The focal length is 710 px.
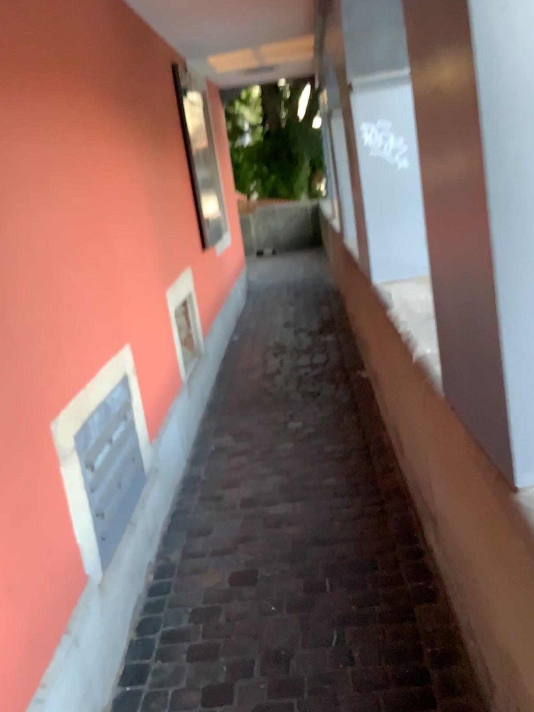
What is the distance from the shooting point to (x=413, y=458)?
8.92ft

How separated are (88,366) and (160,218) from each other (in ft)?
5.23

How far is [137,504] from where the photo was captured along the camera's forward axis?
8.41 ft

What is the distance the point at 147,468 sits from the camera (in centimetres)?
278

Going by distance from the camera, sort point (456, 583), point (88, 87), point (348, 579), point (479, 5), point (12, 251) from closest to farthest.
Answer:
1. point (479, 5)
2. point (12, 251)
3. point (456, 583)
4. point (348, 579)
5. point (88, 87)

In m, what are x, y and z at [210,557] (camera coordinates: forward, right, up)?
(2.52, -0.20, -0.71)

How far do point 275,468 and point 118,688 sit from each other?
135 centimetres

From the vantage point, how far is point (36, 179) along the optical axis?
191cm

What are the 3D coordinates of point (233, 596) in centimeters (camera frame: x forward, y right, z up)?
(227, -11, -77)

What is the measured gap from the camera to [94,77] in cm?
268

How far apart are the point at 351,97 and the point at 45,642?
2785 mm

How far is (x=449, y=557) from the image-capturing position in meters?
2.02

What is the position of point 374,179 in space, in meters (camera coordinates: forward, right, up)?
(3.35, 0.51, 0.84)

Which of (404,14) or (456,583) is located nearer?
(404,14)

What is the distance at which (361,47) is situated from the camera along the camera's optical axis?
115 inches

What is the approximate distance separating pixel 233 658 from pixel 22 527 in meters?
0.77

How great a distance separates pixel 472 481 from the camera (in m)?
1.54

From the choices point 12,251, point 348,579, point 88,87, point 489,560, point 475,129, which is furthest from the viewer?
point 88,87

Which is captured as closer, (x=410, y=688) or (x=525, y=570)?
(x=525, y=570)

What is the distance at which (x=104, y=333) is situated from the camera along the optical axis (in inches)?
94.5

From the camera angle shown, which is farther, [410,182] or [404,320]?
[410,182]

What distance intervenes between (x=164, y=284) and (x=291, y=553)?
1.56 m

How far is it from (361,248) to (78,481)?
195 cm
